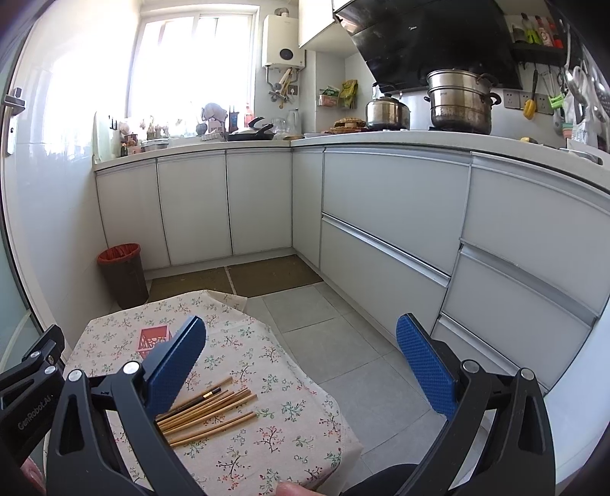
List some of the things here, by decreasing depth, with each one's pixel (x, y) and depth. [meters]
1. brown floor mat: [254, 279], 1.361 m
2. brown floor mat: [215, 279], 1.331 m
3. black frying pan: [250, 133], 1.315 m
4. brown trash can: [121, 266], 0.900 m
5. stainless steel pot: [386, 111], 0.898 m
6. stainless steel pot: [460, 100], 0.522 m
7. wooden chopstick: [180, 419], 0.318 m
8. wooden chopstick: [207, 433], 0.305 m

